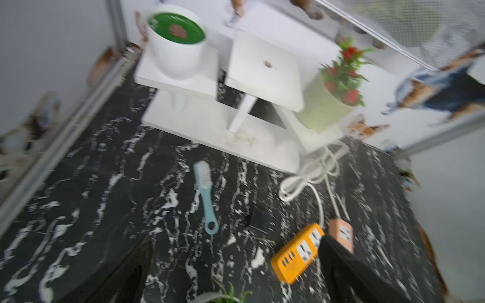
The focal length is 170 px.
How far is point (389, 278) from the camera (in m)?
0.493
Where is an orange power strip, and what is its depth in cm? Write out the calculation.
Pixel: (293, 258)
Edges: (277, 276), (320, 227)
Apparent size = sqrt((320 - 277)**2 + (276 - 227)**2) = 65 px
Physical size ~ 16.2 cm
Depth = focal length * physical size / apparent size = 170 * 16.2 / 65 = 42.4 cm
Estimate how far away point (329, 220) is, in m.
0.507
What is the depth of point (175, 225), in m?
0.361
